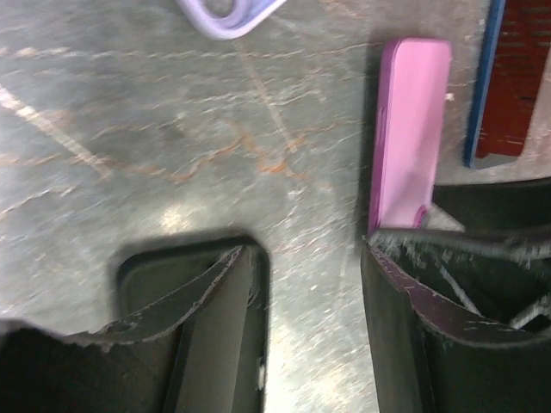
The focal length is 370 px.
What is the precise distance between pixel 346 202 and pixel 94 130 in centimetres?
14.0

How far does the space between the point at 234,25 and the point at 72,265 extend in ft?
0.40

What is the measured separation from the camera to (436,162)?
0.26 meters

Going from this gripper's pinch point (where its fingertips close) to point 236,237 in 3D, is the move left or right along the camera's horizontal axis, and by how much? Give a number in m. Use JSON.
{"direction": "left", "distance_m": 0.032}

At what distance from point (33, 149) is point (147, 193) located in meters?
0.04

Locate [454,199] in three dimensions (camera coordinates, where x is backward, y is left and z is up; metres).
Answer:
(-0.241, -0.121, 0.005)

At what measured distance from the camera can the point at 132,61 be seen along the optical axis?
150 millimetres

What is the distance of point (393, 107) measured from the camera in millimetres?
198

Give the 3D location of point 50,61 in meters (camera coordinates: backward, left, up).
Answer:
(-0.138, 0.079, 0.051)

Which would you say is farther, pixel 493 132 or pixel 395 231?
pixel 493 132

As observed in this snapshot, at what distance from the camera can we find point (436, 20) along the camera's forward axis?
213 mm

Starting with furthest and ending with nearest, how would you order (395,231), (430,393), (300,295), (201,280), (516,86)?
(516,86) → (300,295) → (395,231) → (201,280) → (430,393)

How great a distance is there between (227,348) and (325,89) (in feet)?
0.46

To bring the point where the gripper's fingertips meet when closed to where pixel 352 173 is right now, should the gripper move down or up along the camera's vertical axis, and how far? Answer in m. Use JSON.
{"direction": "up", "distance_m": 0.039}

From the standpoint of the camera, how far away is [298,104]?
0.622 ft

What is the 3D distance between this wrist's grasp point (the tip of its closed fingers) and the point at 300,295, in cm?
9.6

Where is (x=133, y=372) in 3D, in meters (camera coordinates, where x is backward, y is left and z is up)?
(-0.051, 0.019, -0.022)

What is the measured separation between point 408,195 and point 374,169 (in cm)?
3.6

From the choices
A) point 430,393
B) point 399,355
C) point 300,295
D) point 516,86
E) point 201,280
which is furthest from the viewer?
point 516,86

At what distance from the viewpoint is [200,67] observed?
16.2 centimetres

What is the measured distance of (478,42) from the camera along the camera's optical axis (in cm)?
23.6

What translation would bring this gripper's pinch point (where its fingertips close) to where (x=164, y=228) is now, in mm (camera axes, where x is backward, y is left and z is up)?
(-30, 64, 9)

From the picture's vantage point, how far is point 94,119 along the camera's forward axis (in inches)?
5.94

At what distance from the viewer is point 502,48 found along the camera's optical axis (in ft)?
0.78

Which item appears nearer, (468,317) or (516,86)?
(468,317)

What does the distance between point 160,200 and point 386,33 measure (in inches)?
5.87

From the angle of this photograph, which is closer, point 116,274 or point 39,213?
point 39,213
